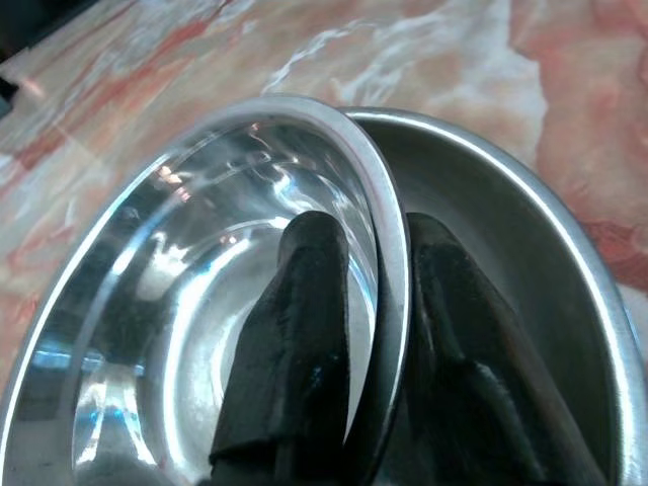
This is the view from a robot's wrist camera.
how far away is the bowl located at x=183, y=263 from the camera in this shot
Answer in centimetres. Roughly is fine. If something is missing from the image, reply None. 16 cm
